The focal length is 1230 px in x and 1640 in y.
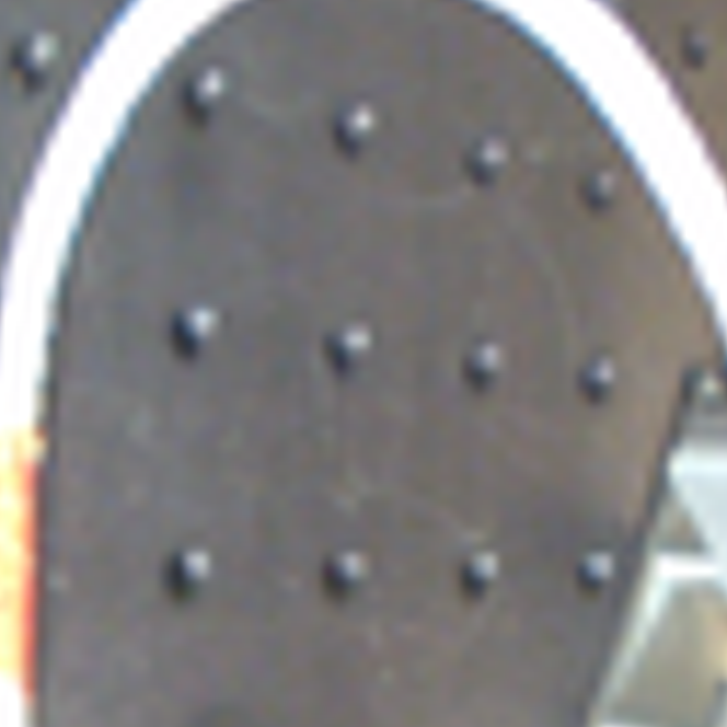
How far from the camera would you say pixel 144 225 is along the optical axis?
0.563ft

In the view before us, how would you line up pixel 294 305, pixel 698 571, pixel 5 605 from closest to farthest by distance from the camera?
1. pixel 5 605
2. pixel 294 305
3. pixel 698 571

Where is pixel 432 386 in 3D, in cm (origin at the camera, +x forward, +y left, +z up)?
(19.7, -1.1, -0.3)

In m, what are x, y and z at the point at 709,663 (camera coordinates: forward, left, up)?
(0.207, -0.061, -0.039)

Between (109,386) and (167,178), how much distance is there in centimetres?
2.4

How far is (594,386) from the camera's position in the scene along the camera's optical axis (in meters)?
0.216

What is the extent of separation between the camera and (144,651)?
0.168 m

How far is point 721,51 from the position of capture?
238 mm

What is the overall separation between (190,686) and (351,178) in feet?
0.207

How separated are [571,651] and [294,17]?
93 millimetres

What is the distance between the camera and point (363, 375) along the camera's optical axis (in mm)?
189

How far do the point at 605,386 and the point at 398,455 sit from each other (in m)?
0.046

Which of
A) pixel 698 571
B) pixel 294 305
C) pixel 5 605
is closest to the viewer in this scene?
pixel 5 605

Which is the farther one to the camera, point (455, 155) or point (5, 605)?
point (455, 155)

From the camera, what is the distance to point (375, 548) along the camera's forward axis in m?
0.189

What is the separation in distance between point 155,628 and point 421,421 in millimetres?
51

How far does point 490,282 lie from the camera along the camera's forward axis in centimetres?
20.4

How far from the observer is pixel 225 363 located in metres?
0.177

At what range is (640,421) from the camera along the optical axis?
0.220 meters

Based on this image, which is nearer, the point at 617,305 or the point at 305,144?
the point at 305,144

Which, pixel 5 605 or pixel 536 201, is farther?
pixel 536 201

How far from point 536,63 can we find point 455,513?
0.202ft

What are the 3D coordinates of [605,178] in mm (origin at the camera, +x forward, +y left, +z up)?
(219, -44, 25)
